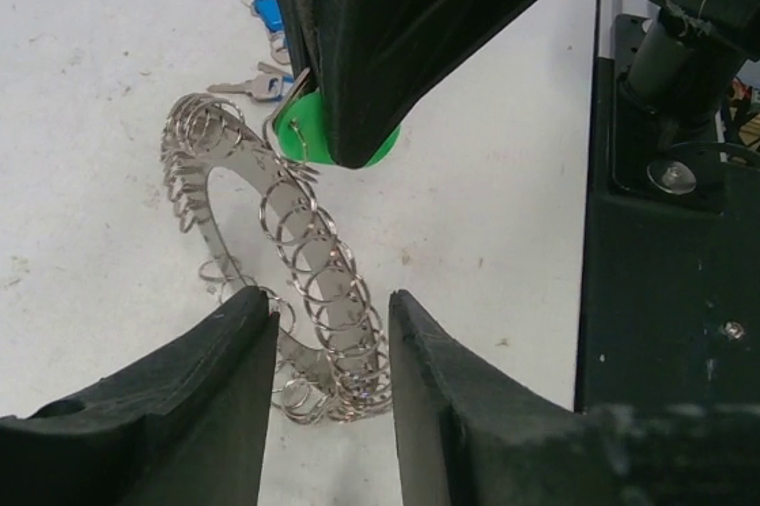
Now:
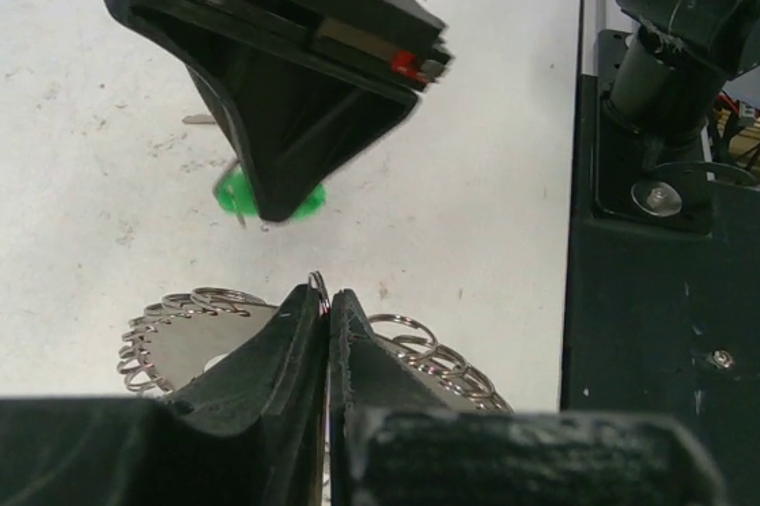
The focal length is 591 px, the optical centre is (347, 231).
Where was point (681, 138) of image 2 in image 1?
[697, 119]
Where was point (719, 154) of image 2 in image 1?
[732, 137]
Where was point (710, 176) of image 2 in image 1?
[723, 157]
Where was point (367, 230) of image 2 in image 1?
[390, 199]
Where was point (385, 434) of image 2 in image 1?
on the gripper
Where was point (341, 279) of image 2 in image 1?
[365, 246]
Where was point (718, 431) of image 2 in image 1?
[729, 398]
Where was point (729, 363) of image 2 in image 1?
[740, 334]
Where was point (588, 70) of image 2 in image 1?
[604, 52]
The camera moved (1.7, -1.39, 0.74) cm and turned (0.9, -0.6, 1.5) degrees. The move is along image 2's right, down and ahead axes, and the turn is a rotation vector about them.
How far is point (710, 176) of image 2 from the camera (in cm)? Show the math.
Match in image 1: (723, 157)
Lens distortion: small
With the camera's turn undone = (723, 157) rotated by (-0.9, 0.6, -1.5) degrees = (729, 156)
Disparity in y = 156 - 176 = -20 px
Pixels from centre = 156 - 231 = -75 px
Depth = (focal length * move down - pixels from centre * move ahead) / disparity = (591 * (-1.39) - (-75) * 0.74) / (-20) = (-821.49 - (-55.5)) / (-20) = -765.99 / (-20) = 38.3 cm
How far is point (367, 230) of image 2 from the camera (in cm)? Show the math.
Match in image 1: (390, 199)
Lens distortion: small
With the camera's turn undone = (390, 199) rotated by (-0.9, 0.6, -1.5) degrees = (395, 207)
Disparity in x = 395 - 367 = 28 px
Pixels from centre = 395 - 347 = 48 px
Depth = (focal length * move right - pixels from centre * move ahead) / disparity = (591 * 1.7 - 48 * 0.74) / 28 = (1004.7 - 35.52) / 28 = 969.18 / 28 = 34.6 cm
